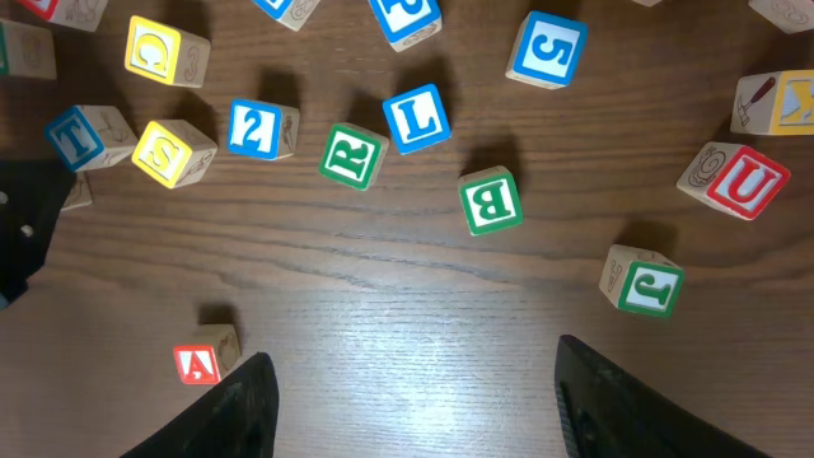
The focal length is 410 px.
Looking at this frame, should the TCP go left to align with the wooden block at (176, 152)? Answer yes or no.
Yes
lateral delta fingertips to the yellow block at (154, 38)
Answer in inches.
Left: 5.4in
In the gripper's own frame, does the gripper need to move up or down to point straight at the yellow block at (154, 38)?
Up
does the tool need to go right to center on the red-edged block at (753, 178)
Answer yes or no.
Yes
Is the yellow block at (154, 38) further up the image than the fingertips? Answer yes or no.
Yes
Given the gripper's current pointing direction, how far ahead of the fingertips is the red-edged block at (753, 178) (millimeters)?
Approx. 131mm
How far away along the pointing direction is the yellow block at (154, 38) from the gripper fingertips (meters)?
Approx. 0.174m
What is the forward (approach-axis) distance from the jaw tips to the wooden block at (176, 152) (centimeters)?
Approx. 16.4cm
